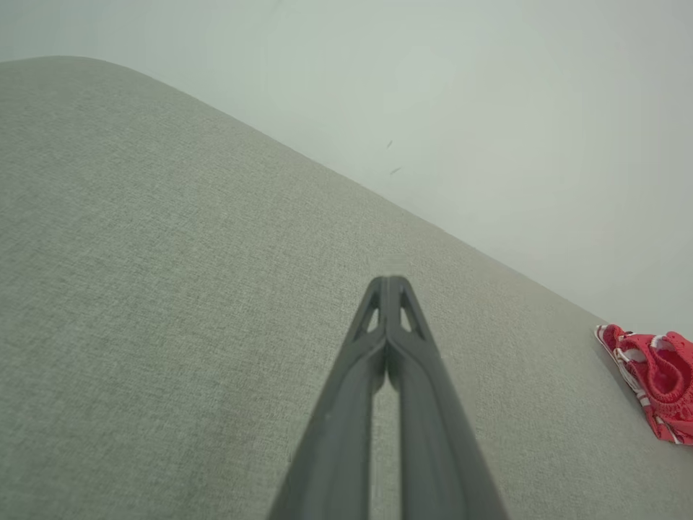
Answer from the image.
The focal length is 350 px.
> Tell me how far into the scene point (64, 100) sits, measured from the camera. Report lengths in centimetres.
31.1 cm
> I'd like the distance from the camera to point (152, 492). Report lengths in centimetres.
15.0 cm
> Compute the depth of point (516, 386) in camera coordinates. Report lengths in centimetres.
30.1 cm
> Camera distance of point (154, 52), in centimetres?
52.3 cm
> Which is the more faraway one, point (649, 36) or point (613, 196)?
Point (613, 196)
